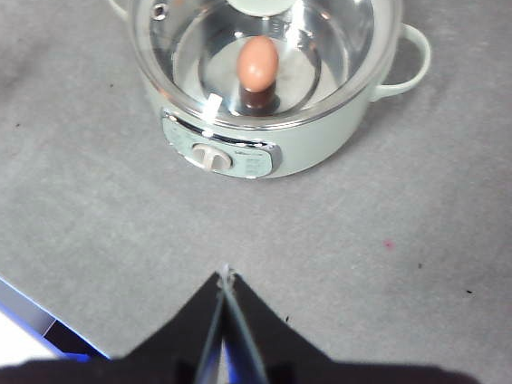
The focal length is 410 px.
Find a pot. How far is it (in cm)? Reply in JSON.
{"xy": [335, 35], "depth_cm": 43.8}
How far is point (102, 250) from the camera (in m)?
0.45
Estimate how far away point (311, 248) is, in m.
0.44
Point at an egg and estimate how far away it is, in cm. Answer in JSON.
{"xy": [256, 67], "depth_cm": 40.6}
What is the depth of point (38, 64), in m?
0.52
